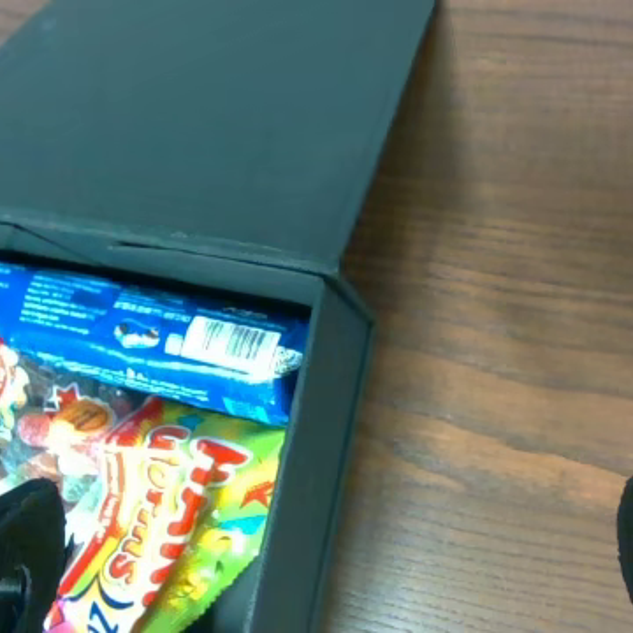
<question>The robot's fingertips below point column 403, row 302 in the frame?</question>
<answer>yes</answer>
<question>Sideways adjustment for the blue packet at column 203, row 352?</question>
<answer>left: 4.8 cm</answer>
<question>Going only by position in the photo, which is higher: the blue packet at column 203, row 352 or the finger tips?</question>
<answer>the blue packet at column 203, row 352</answer>
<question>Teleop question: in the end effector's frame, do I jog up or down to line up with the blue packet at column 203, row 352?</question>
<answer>down</answer>
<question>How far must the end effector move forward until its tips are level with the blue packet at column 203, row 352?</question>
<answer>11.4 cm</answer>
